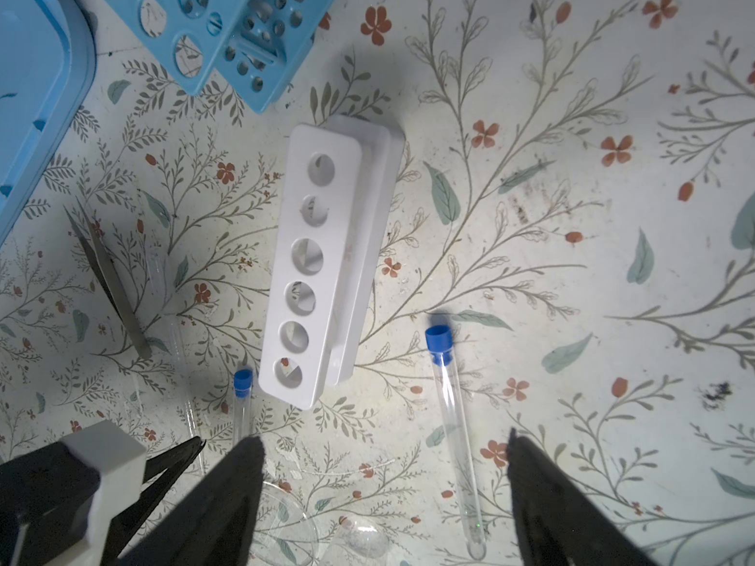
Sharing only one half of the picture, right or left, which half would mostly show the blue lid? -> Left
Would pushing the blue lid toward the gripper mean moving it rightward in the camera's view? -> Yes
